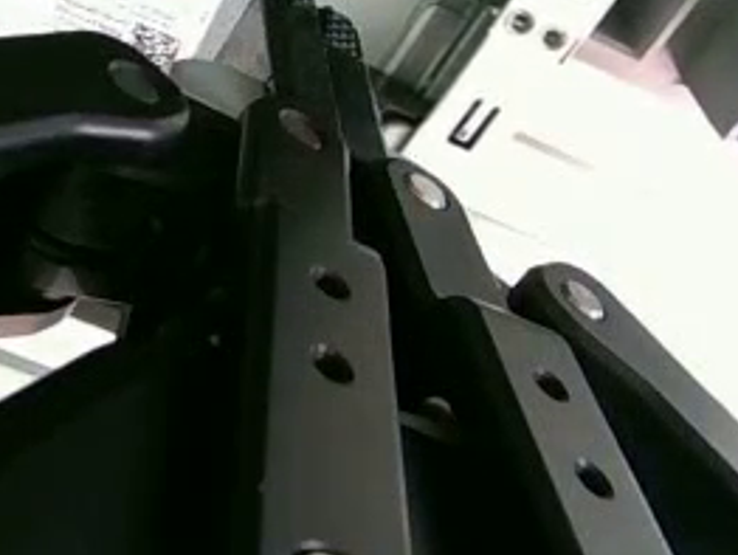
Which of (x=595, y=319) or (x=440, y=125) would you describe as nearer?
(x=595, y=319)

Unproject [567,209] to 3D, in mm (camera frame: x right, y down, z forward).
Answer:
(77, -28, 455)

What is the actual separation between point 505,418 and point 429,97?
0.143 metres

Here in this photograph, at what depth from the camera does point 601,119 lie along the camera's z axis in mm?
429

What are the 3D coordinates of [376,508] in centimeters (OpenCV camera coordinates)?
(0.0, 1.4, 7.4)

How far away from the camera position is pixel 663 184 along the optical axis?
17.72 inches

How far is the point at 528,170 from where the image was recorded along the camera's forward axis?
44.1cm

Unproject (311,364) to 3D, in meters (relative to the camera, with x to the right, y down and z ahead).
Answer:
(-0.004, 0.006, 0.084)

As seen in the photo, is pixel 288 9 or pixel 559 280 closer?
pixel 559 280

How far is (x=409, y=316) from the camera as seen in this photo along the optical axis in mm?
108

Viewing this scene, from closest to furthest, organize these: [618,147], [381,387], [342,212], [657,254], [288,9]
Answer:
[381,387] → [342,212] → [288,9] → [618,147] → [657,254]

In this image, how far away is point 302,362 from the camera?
0.083 metres

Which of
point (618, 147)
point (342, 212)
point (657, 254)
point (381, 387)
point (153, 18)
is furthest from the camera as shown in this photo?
point (657, 254)

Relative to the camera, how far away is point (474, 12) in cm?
21.9

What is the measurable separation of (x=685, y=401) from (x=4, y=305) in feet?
0.215

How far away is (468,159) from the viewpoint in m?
0.225

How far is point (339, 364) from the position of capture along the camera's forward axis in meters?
0.087

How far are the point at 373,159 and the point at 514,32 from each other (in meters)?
0.090

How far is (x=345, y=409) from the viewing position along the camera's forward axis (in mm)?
81

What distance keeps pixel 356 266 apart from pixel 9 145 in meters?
0.032

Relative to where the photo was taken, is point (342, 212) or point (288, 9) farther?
point (288, 9)

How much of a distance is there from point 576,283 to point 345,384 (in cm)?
4.4
